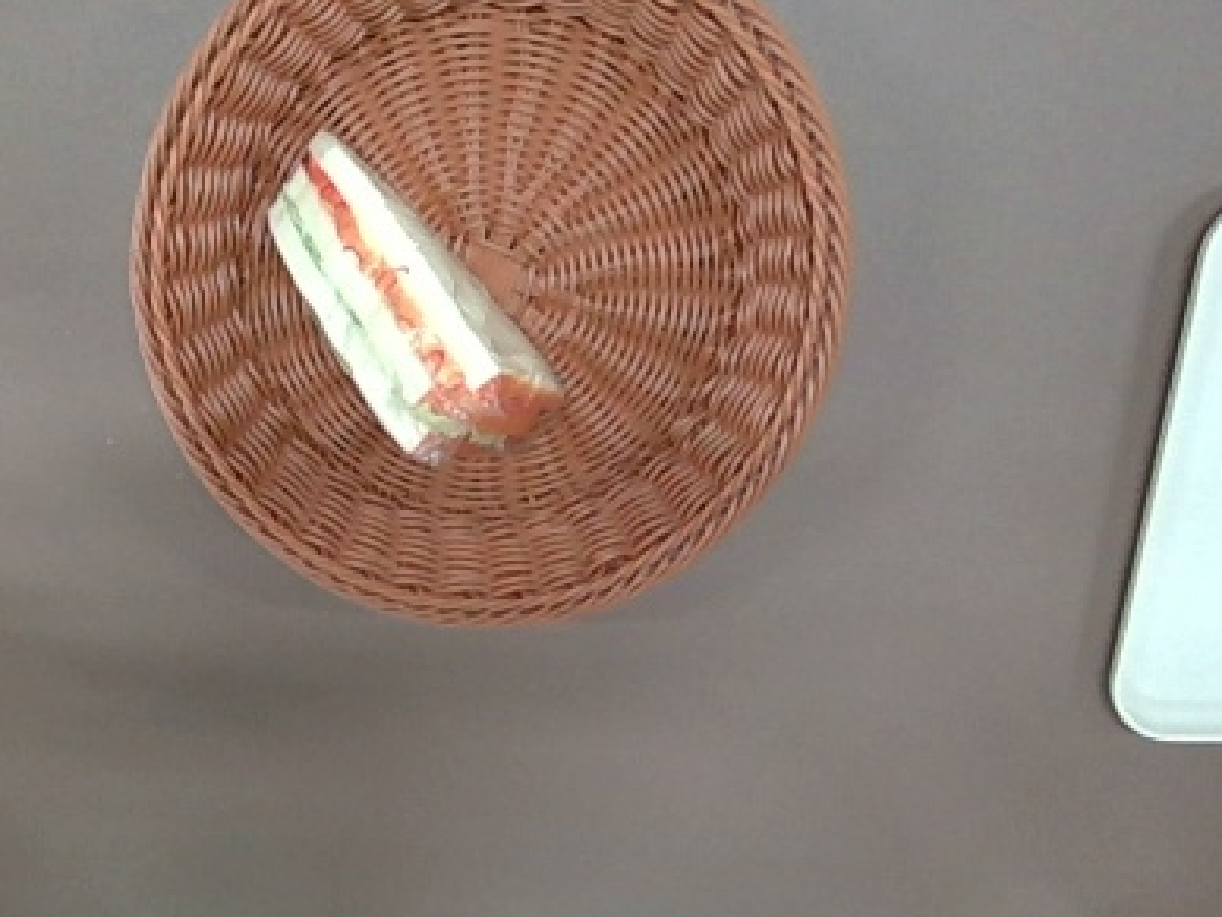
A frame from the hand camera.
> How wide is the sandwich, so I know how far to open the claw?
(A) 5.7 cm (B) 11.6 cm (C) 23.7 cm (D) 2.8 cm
A
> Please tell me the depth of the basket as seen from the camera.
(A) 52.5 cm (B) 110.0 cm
A
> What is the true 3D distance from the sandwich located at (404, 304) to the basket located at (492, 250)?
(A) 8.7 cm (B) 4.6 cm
A
